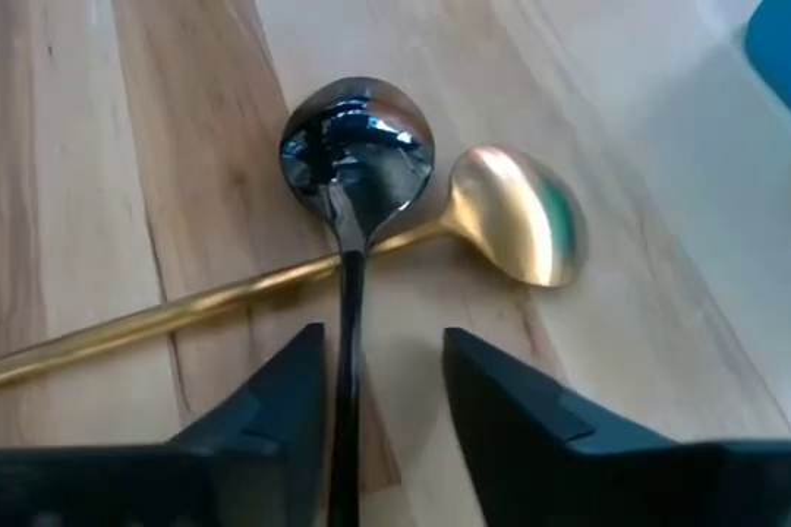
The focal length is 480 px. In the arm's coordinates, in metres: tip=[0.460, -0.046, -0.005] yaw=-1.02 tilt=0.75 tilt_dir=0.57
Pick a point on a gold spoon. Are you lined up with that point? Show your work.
Gold spoon: pixel (517, 217)
Spot straight below the gripper: (396, 347)
Offset right in the image ≈ 0.031 m
Offset up in the image ≈ 0.031 m
Image right, in the arm's axes = (cos(yaw), sin(yaw)) = (cos(-1.02), sin(-1.02)) = (0.523, -0.852)
Image up, in the arm's axes = (-sin(yaw), cos(yaw)) = (0.852, 0.523)
Move = offset right * image right + offset up * image up = 0.031 * (0.523, -0.852) + 0.031 * (0.852, 0.523) = (0.043, -0.010) m
Goal = tip + move = (0.460, -0.046) + (0.043, -0.010) = (0.503, -0.056) m
Length of the move = sqrt(0.043^2 + (-0.010)^2) = 0.044 m
Lined up (within 0.02 m)? 0.044 >= 0.02, so no
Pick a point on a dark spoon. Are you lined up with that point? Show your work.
Dark spoon: pixel (355, 139)
Spot straight below the gripper: (396, 347)
Offset right in the image ≈ -0.009 m
Offset up in the image ≈ 0.048 m
Image right, in the arm's axes = (cos(yaw), sin(yaw)) = (cos(-1.02), sin(-1.02)) = (0.523, -0.852)
Image up, in the arm's axes = (-sin(yaw), cos(yaw)) = (0.852, 0.523)
Move = offset right * image right + offset up * image up = -0.009 * (0.523, -0.852) + 0.048 * (0.852, 0.523) = (0.036, 0.033) m
Goal = tip + move = (0.460, -0.046) + (0.036, 0.033) = (0.496, -0.013) m
Length of the move = sqrt(0.036^2 + 0.033^2) = 0.049 m
Lined up (within 0.02 m)? 0.049 >= 0.02, so no
